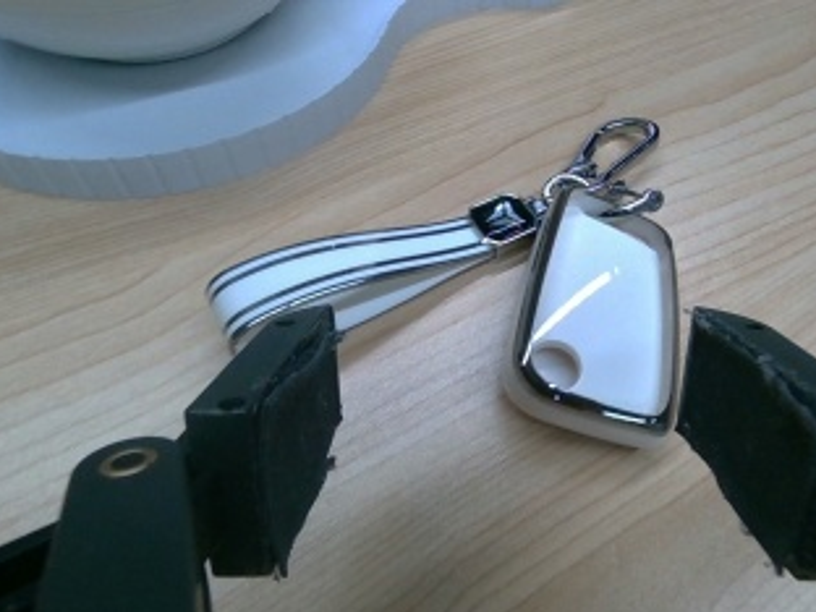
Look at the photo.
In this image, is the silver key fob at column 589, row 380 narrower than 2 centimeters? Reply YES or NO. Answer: NO
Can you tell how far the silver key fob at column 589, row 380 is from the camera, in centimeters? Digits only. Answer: 13.0
